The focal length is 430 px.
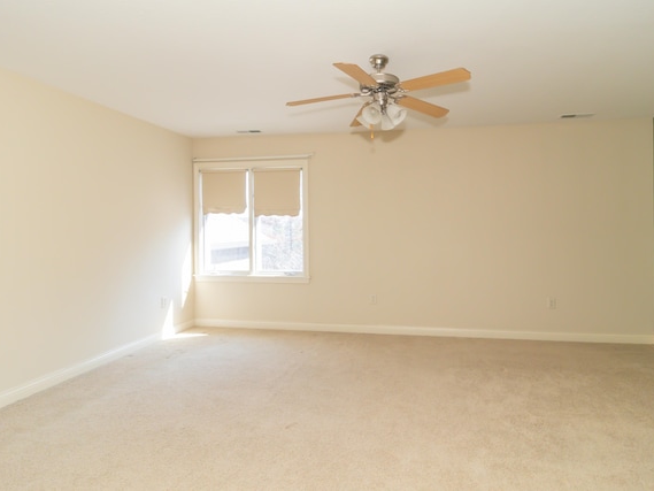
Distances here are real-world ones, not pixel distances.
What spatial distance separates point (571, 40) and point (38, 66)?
3621 mm

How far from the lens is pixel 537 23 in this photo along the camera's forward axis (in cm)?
250

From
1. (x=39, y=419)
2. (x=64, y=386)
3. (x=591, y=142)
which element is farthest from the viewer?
(x=591, y=142)

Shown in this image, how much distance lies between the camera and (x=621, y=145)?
15.6 feet

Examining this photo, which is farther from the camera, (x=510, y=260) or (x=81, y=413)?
(x=510, y=260)

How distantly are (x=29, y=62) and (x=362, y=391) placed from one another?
11.2 ft

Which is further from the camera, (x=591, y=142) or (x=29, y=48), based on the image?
(x=591, y=142)

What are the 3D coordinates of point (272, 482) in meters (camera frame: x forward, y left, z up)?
(2.19, 0.28, -1.21)

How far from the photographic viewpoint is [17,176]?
322cm

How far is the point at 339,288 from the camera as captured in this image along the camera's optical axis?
539 centimetres

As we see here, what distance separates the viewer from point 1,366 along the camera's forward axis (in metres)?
3.10

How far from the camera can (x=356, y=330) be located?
5330 millimetres

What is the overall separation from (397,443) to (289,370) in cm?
150

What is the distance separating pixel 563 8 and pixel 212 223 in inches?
178

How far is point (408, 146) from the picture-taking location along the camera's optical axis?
517 centimetres

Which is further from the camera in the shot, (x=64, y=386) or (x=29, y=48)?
(x=64, y=386)

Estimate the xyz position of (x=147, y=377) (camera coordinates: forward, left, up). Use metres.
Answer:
(3.70, 1.55, -1.14)

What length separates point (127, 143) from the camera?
14.4 feet

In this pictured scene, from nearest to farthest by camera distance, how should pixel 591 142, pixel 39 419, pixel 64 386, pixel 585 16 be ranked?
pixel 585 16
pixel 39 419
pixel 64 386
pixel 591 142

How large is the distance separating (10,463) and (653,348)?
18.3 feet

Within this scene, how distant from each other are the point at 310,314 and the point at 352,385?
1999 millimetres

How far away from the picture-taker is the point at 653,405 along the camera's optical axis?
311 centimetres

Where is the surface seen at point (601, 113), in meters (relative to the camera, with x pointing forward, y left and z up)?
(4.46, -2.81, 1.35)
